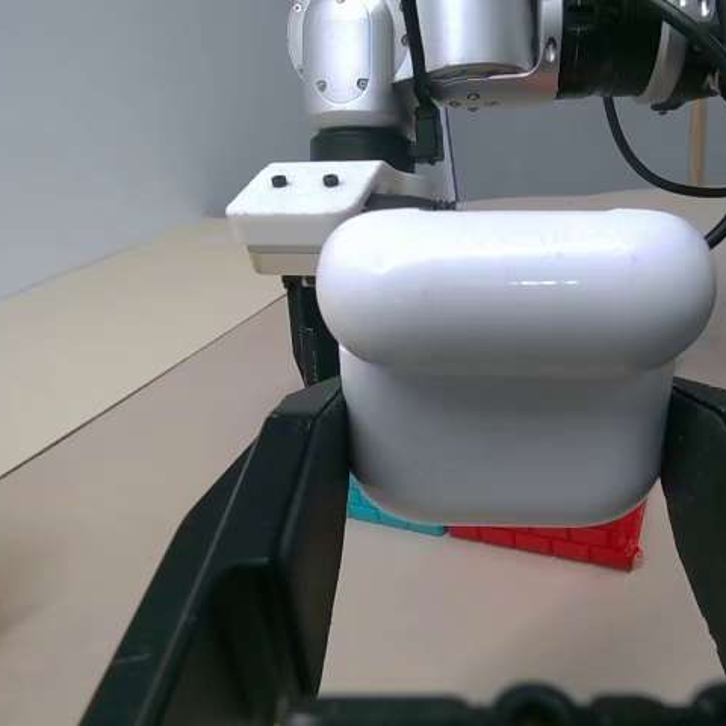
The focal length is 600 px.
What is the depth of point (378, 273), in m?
0.073
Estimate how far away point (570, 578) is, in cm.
20.2
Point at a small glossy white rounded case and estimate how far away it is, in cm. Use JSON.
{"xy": [511, 341], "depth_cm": 7.4}
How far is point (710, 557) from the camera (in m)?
0.077
